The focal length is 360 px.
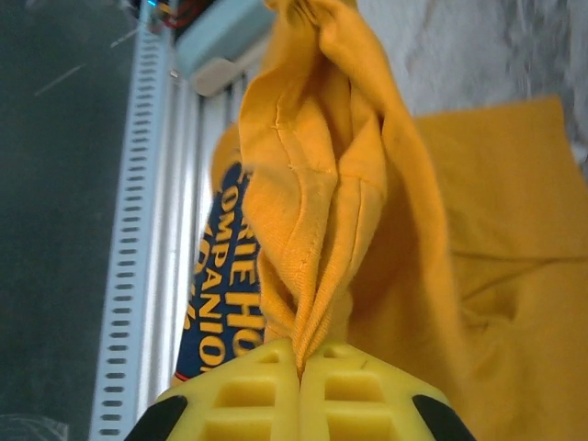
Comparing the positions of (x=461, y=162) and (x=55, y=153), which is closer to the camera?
(x=461, y=162)

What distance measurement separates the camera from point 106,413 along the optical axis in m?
0.300

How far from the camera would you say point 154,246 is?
33.9cm

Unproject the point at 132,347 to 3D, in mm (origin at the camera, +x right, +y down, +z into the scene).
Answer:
(-143, 112, 313)

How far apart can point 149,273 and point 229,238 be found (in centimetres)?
13.7

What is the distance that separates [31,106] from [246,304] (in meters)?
0.390

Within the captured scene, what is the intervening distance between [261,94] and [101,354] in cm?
29.4

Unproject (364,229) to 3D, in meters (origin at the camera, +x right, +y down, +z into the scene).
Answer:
(0.018, 0.002, 0.094)

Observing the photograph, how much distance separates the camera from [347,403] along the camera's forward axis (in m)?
0.061

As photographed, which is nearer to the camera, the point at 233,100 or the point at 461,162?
the point at 461,162

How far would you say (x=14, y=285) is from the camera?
349 millimetres

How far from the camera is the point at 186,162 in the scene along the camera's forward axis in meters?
0.361

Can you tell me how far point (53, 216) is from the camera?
36.6 centimetres

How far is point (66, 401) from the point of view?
0.308 meters

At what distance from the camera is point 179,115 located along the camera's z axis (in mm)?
379

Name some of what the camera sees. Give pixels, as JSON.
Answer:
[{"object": "shirt", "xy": [322, 138]}]

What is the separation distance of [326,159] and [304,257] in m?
0.037

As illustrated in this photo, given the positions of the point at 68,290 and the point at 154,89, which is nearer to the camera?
the point at 68,290
